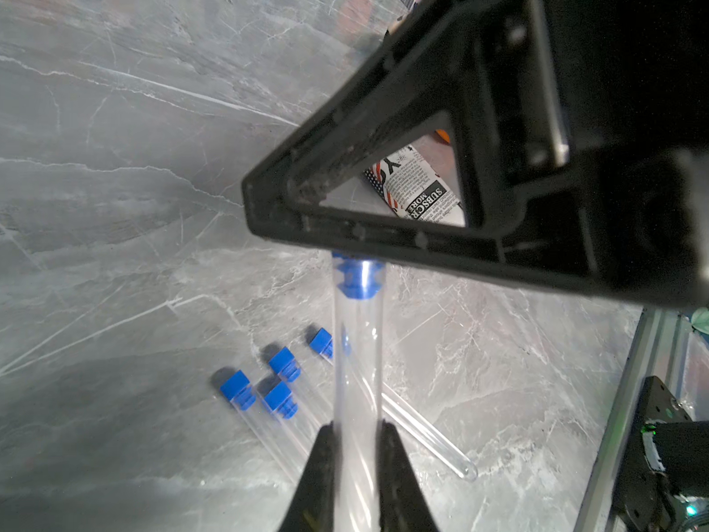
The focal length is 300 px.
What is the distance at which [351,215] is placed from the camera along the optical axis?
69 mm

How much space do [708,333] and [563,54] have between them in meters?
0.72

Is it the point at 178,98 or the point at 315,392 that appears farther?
the point at 178,98

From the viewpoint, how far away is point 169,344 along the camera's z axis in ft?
0.64

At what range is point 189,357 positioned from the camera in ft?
0.64

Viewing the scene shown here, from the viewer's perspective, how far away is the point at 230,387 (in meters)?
0.19

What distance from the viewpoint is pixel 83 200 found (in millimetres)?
210

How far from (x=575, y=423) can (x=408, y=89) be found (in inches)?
14.49

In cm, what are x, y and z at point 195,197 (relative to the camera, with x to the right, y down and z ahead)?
(-12.5, -5.0, 24.2)

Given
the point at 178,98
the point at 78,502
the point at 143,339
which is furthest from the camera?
the point at 178,98

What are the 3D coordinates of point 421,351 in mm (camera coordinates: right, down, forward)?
(59, 71, 264)

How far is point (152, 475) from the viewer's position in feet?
0.54

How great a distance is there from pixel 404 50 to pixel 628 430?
1.456 feet

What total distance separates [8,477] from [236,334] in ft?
0.38

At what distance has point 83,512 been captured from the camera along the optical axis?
0.15 meters

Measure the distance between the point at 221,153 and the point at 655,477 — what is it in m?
0.52

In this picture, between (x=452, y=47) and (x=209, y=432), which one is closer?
(x=452, y=47)

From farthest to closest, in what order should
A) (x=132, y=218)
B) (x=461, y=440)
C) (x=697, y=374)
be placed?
(x=697, y=374)
(x=461, y=440)
(x=132, y=218)

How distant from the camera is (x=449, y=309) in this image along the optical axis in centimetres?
29.7

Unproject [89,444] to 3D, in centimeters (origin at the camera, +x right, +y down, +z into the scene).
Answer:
(-13.8, 8.7, 16.1)

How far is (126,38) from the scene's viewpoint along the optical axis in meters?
0.28

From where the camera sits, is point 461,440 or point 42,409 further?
point 461,440

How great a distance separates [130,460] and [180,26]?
1.200ft
